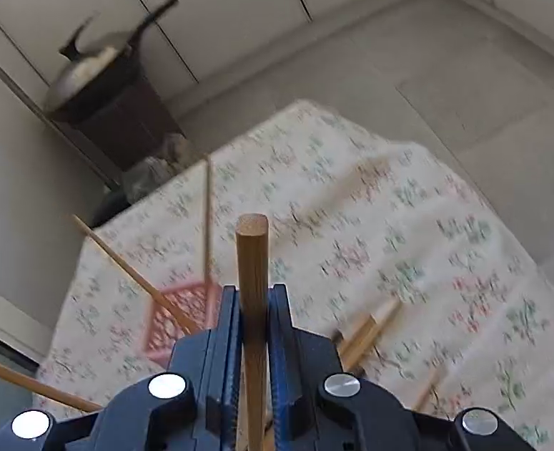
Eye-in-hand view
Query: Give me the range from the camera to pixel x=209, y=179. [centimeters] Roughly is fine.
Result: 65 centimeters
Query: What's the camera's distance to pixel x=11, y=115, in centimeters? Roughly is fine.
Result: 98 centimeters
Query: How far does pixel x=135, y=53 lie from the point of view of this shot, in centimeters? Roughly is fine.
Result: 100 centimeters
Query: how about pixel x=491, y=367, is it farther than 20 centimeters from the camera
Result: Yes
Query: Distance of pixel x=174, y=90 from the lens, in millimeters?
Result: 1330 millimeters
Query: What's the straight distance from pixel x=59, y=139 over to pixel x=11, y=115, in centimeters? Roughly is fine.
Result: 20 centimeters
